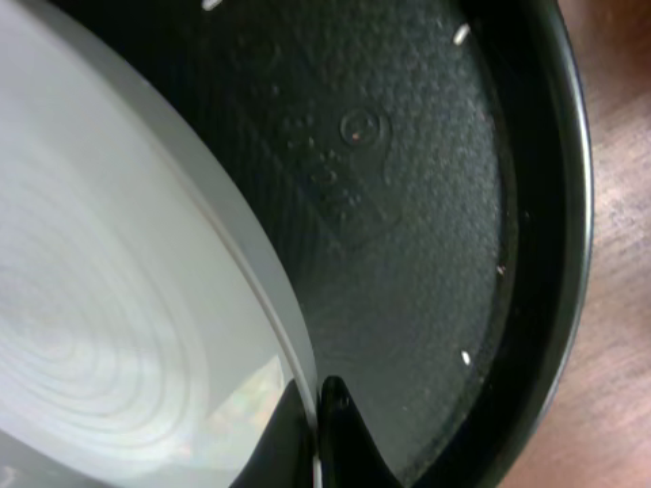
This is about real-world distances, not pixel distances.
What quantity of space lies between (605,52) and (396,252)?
0.316 ft

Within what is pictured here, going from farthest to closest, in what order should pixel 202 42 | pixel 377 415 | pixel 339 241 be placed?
pixel 377 415, pixel 339 241, pixel 202 42

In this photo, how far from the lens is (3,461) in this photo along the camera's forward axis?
15.2 cm

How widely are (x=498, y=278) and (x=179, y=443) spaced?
0.414 feet

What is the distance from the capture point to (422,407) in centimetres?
18.6

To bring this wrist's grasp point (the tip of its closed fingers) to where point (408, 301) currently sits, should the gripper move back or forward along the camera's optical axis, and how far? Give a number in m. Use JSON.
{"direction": "forward", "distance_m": 0.074}

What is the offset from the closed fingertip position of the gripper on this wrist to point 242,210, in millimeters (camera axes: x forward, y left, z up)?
(56, 27, 45)

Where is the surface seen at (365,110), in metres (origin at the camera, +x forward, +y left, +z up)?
(0.146, -0.013, 0.044)

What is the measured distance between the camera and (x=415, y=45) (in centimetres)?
14.0

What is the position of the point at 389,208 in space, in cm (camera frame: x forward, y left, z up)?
(15.7, -2.3, 1.3)

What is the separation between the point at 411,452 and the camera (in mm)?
193

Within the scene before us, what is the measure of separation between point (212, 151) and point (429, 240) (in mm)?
83

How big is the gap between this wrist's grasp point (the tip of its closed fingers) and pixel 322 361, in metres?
0.082

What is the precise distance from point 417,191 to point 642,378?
5.39 inches

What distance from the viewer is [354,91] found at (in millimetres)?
143

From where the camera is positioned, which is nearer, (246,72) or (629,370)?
(246,72)

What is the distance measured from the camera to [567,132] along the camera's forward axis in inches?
5.73

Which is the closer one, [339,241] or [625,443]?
[339,241]

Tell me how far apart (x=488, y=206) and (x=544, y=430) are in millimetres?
113

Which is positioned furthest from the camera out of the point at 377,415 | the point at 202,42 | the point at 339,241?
the point at 377,415

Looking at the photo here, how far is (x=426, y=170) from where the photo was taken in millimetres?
153

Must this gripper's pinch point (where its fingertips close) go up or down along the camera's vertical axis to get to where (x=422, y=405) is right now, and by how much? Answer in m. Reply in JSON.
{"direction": "down", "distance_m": 0.034}

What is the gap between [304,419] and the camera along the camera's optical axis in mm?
74

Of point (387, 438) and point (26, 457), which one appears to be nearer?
point (26, 457)

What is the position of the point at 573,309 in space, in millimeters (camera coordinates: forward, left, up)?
(166, -93, -25)

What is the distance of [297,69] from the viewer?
0.460 feet

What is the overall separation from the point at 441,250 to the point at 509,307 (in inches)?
1.49
